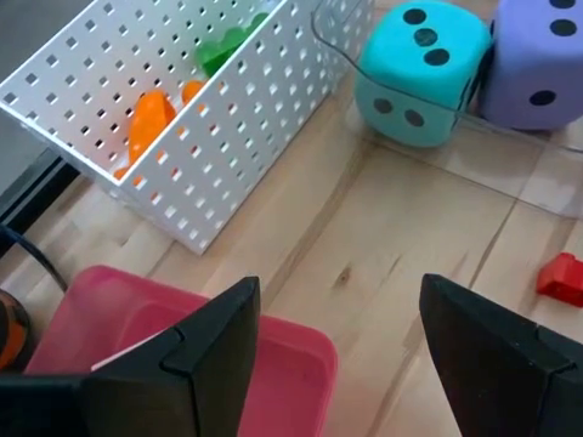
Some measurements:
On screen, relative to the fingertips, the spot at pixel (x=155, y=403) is lower.
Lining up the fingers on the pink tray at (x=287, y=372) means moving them 2 cm to the left and 14 cm down.
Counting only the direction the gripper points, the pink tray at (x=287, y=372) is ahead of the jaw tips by 13 cm.
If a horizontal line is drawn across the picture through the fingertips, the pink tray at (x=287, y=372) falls below it.
